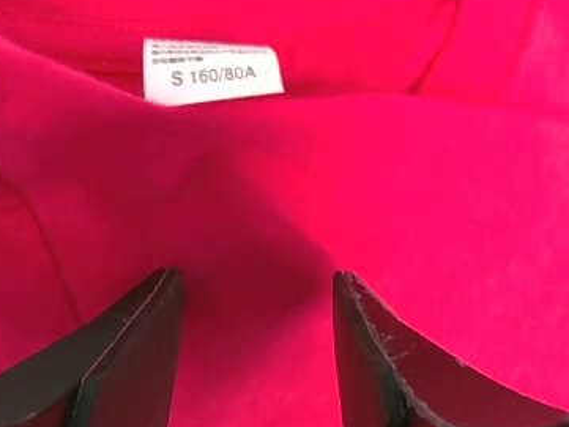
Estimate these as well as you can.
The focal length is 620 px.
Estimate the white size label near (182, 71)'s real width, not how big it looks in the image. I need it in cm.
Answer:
Something like 1.3cm.
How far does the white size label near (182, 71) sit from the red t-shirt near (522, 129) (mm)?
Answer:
My estimate is 92mm.
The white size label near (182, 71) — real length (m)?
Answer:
0.031m end to end.
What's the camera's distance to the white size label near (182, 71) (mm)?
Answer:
It's 140mm away.
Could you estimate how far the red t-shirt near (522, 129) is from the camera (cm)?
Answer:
Around 16.6cm.
